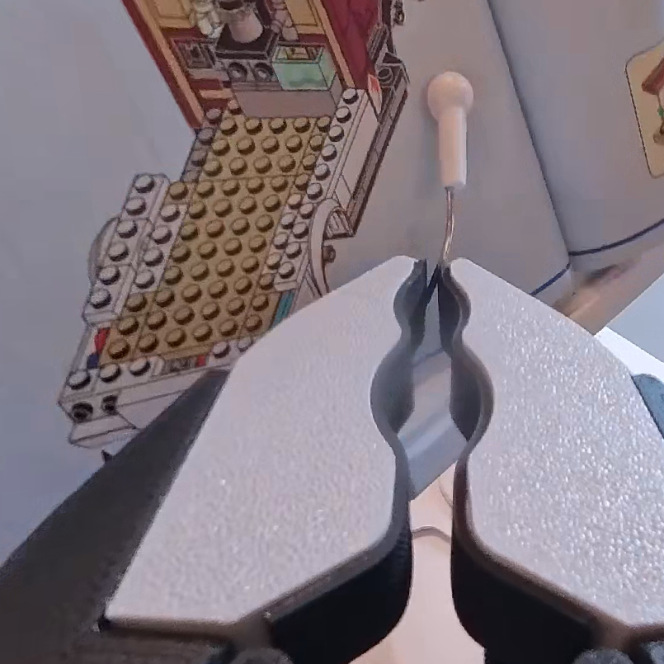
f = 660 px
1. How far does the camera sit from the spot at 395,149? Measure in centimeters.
Along the camera's viewing axis, the spot at 395,149 is 14.8 cm out.
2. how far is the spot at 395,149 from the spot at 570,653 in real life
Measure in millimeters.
The segment joining the spot at 570,653 and the spot at 395,149 has a length of 111 mm.
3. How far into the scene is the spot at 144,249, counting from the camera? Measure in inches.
The depth of the spot at 144,249 is 5.4 in.
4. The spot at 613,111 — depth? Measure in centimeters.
The z-distance from the camera to the spot at 613,111 is 16.3 cm.
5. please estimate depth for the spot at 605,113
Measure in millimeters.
Seen from the camera, the spot at 605,113 lies at a depth of 163 mm.
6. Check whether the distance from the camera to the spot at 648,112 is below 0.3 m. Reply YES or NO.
YES.
